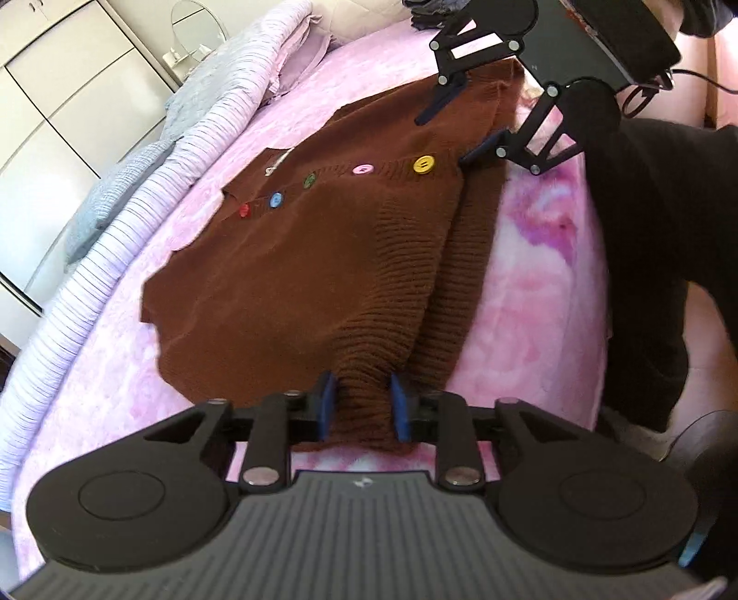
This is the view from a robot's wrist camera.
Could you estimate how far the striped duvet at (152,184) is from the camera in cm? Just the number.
72.6
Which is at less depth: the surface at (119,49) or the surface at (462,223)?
surface at (462,223)
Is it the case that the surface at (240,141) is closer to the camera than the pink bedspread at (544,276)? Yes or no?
no
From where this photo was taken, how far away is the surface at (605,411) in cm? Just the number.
41.5
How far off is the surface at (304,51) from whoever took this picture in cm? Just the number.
103.8
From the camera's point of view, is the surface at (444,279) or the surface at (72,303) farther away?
surface at (72,303)
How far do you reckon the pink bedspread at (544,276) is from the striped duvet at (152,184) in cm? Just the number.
88.6
